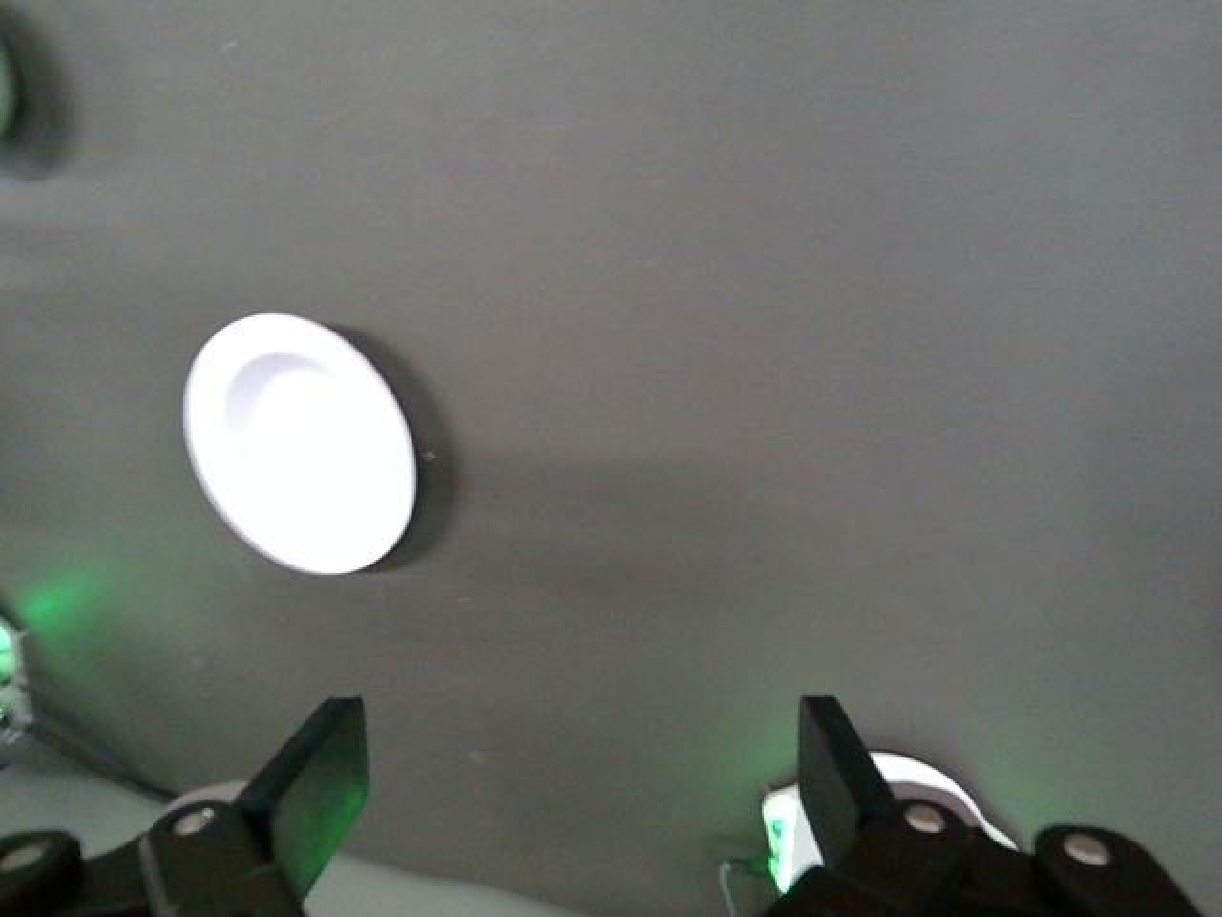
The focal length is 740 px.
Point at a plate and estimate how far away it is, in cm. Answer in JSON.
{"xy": [298, 438], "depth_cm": 62.2}
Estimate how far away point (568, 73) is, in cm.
46.8
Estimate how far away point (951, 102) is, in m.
0.409
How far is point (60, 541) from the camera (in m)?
0.788
